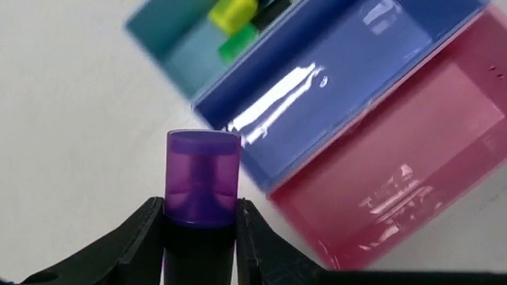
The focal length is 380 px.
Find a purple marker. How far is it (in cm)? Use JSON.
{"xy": [203, 157], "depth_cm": 12.3}
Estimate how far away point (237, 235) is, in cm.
11.3
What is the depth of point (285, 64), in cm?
30.2
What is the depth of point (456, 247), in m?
0.282
